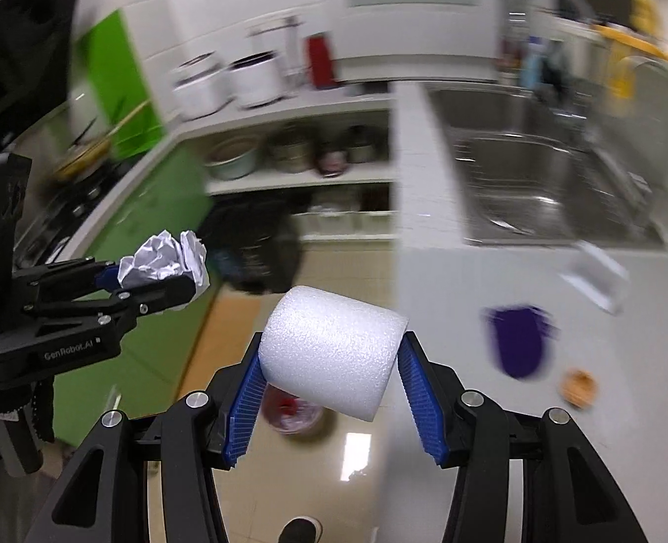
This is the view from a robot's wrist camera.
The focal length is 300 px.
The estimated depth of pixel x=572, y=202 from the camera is 48.2 cm.
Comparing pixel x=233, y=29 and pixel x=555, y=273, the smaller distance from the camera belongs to pixel x=555, y=273.
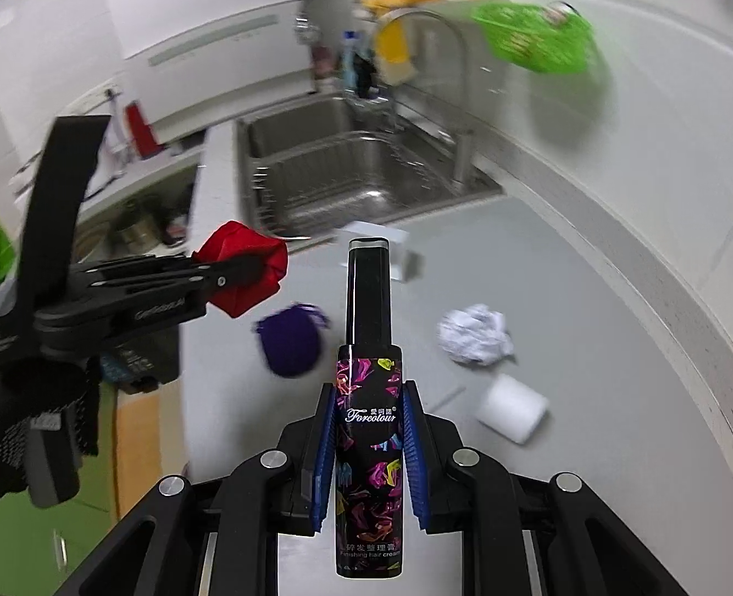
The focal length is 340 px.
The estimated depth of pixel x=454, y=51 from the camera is 51.2 cm.
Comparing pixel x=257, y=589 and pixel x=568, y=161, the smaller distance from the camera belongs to pixel x=257, y=589.
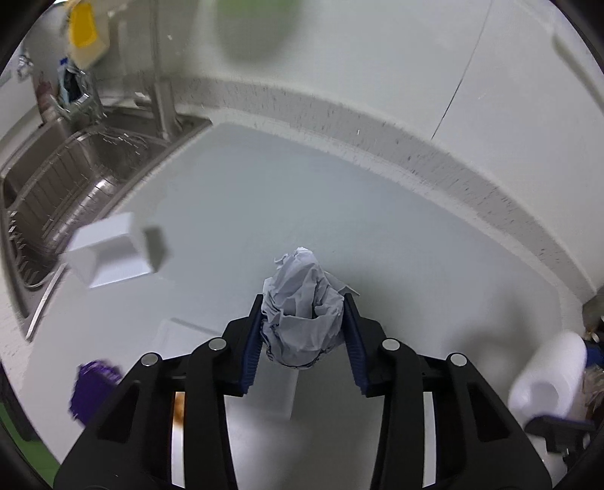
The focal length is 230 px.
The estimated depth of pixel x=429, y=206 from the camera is 27.1 cm.
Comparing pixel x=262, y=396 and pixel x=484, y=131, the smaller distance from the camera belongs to pixel x=262, y=396.
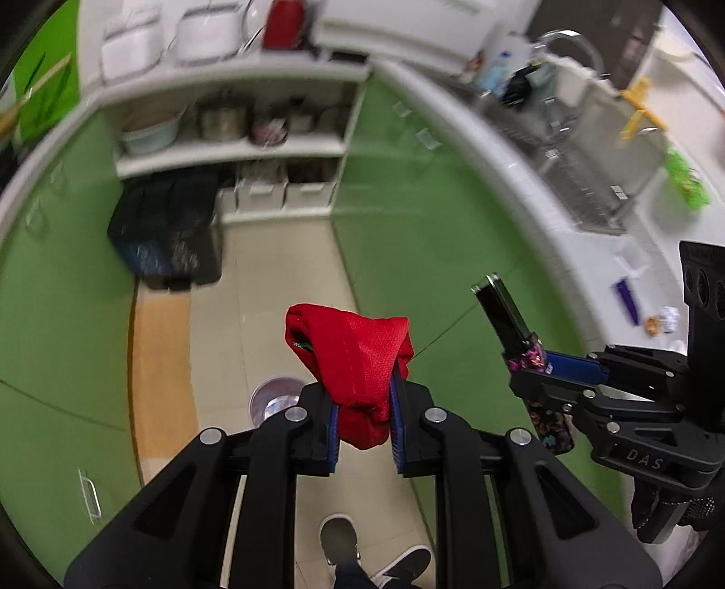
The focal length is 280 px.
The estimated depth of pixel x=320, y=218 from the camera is 128.5 cm.
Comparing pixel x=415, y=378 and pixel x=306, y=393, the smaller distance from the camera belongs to pixel x=306, y=393.
